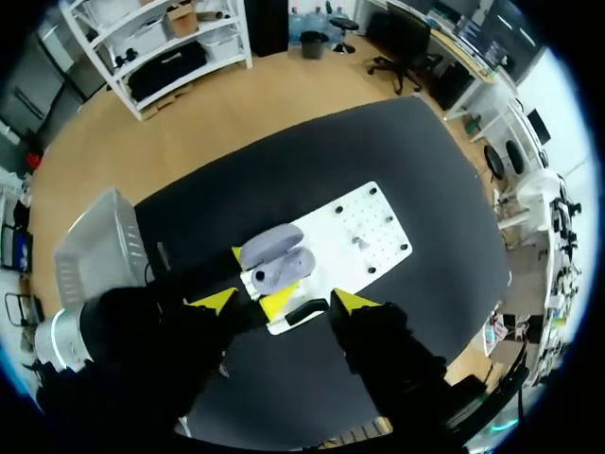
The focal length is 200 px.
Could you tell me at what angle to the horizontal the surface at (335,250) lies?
0 degrees
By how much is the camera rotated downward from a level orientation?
77 degrees
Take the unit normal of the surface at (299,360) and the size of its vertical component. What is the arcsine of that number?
90 degrees
